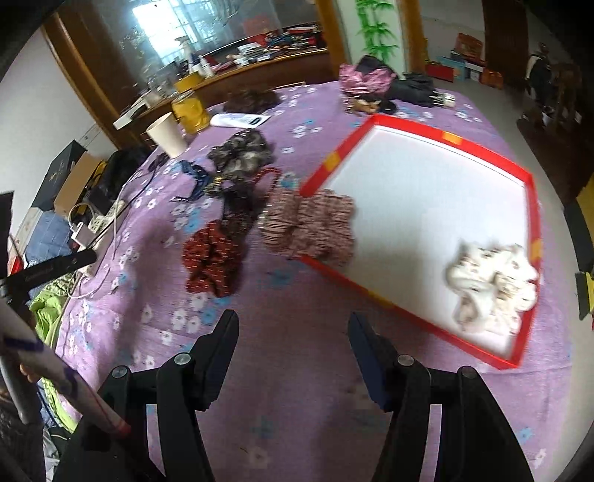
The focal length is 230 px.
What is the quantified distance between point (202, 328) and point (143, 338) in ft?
0.334

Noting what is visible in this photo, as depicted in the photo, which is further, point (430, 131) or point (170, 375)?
point (430, 131)

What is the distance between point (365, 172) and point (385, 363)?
0.815 feet

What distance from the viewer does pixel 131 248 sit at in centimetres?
33.1

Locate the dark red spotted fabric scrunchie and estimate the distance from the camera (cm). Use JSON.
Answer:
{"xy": [212, 256], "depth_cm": 24.2}

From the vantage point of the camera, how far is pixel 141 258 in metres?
0.313

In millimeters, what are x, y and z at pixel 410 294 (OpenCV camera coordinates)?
(103, 34, 180)

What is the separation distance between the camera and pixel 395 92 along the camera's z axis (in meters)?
0.345

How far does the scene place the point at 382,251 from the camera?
0.681ft

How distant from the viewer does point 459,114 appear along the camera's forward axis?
0.304 m

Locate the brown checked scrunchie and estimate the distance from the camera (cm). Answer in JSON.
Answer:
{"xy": [312, 230], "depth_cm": 19.4}

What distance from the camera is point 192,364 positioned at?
2.78 inches

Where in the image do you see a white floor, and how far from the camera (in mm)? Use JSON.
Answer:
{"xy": [416, 193], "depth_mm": 228}

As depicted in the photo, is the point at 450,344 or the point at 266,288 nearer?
the point at 450,344

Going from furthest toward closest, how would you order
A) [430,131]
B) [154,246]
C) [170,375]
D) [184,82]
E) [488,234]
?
[184,82]
[154,246]
[430,131]
[488,234]
[170,375]

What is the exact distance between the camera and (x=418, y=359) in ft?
0.515

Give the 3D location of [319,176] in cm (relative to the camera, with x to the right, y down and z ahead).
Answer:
(3.1, -9.3, 25.4)

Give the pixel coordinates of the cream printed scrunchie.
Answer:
(490, 286)

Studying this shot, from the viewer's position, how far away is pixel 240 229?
0.264 m

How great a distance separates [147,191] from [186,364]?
0.485 meters

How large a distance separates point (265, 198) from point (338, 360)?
0.217 metres
